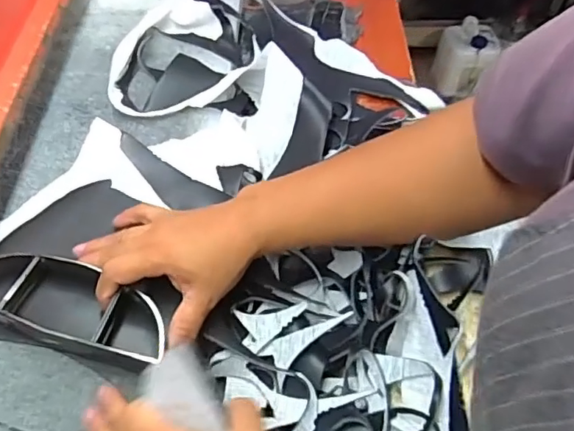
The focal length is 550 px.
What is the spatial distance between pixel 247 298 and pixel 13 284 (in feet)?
0.633

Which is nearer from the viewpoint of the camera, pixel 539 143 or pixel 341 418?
pixel 539 143

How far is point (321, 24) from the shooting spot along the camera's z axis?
744 mm

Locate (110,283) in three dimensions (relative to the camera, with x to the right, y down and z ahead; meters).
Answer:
(-0.138, 0.052, 0.413)

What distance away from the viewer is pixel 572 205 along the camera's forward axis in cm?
26.2

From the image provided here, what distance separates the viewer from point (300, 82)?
1.931 ft

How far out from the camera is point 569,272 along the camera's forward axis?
25.5 cm

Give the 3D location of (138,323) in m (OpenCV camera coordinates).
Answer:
(-0.122, 0.087, 0.438)

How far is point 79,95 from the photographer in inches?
23.98

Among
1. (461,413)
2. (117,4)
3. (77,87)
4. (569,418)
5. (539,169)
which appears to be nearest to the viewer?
(569,418)

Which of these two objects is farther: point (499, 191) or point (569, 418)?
point (499, 191)

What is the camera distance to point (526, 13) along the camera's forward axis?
1953mm

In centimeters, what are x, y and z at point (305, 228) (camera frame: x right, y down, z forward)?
(1.1, 0.9, 42.6)

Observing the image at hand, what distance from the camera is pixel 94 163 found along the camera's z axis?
20.91 inches

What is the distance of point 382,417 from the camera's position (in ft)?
1.378

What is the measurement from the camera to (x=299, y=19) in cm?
74.2

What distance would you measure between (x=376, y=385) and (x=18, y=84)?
42.9 centimetres

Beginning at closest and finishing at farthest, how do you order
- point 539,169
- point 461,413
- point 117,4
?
point 539,169 < point 461,413 < point 117,4

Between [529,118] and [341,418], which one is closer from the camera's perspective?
[529,118]

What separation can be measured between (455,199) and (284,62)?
10.13 inches

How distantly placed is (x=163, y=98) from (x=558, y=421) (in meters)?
0.477

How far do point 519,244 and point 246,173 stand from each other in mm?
291

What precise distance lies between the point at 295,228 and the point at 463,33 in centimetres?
174.9
